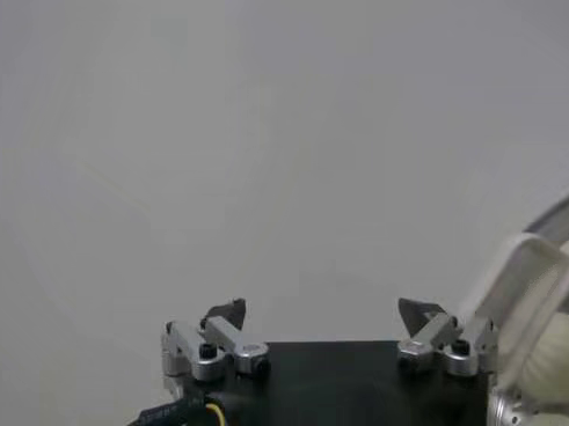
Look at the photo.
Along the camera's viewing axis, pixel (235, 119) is 57.5 cm out.
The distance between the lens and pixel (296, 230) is 56.3 cm.
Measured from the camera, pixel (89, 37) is 60.0 cm away.
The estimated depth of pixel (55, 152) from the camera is 59.4 cm.
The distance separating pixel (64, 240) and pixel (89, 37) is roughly 31.3 cm.
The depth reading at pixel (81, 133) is 59.3 cm.
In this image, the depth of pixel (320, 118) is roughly 56.7 cm.
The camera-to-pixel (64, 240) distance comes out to 58.3 cm.
